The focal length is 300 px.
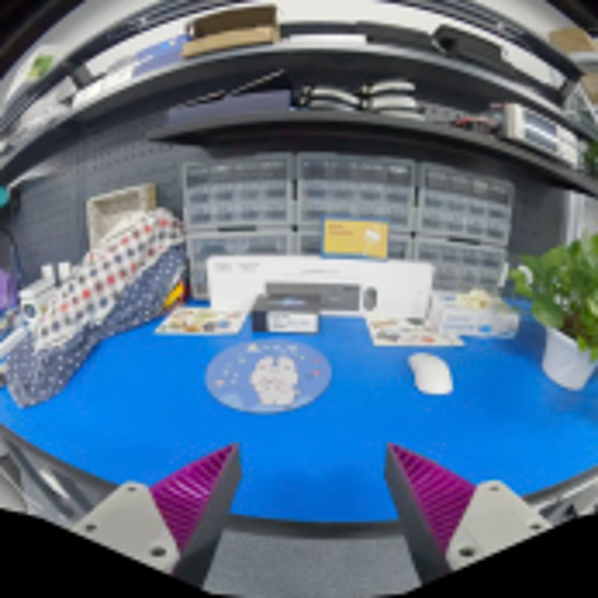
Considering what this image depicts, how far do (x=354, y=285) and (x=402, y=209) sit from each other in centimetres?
22.0

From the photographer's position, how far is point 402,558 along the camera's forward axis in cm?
72.4

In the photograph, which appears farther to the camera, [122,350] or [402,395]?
[122,350]

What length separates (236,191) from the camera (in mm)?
697

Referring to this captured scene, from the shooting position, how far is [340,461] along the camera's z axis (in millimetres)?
326

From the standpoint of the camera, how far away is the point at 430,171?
62.4 centimetres

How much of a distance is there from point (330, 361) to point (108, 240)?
666 mm

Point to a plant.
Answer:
(596, 302)

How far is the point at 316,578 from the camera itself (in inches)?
26.74

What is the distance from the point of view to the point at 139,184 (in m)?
0.86

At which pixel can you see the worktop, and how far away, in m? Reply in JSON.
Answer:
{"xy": [129, 430], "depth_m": 0.360}

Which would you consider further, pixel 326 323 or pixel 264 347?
pixel 326 323

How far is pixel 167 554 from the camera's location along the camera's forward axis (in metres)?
0.06

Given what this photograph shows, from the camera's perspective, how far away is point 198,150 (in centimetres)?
80.9

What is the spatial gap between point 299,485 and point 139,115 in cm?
110.5

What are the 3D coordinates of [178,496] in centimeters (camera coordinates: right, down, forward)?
(-4.7, 7.3, 9.0)

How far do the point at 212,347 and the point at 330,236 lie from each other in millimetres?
339

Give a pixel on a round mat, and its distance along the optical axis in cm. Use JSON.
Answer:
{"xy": [267, 375], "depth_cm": 49.4}

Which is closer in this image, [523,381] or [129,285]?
[523,381]

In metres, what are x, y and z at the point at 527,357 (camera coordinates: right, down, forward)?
(0.505, 0.115, 0.519)

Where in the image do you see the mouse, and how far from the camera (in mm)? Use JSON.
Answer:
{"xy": [433, 375], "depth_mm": 441}
